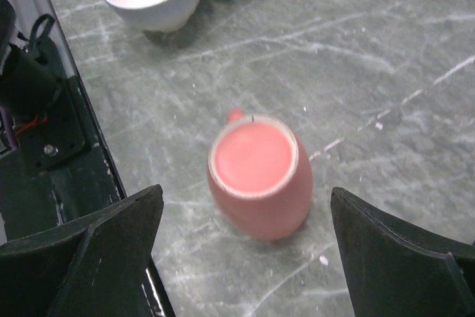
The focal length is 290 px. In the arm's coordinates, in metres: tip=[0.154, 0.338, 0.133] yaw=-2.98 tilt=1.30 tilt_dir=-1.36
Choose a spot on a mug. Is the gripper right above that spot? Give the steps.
Mug: pixel (260, 177)
Going straight down, the gripper lands at: (255, 208)
Gap right in the picture ≈ 0.004 m
Gap up in the picture ≈ 0.017 m
Picture right, in the arm's axes = (cos(yaw), sin(yaw)) = (cos(-2.98), sin(-2.98)) = (-0.987, -0.161)
Picture up, in the arm's axes = (-sin(yaw), cos(yaw)) = (0.161, -0.987)
Move = gap right × picture right + gap up × picture up = 0.004 × (-0.987, -0.161) + 0.017 × (0.161, -0.987) = (-0.001, -0.017) m
New position = tip + move = (0.154, 0.338) + (-0.001, -0.017) = (0.153, 0.321) m
Length of the move = √((-0.001)² + (-0.017)²) = 0.017 m
Lined up (within 0.02 m)? 0.017 < 0.02, so yes
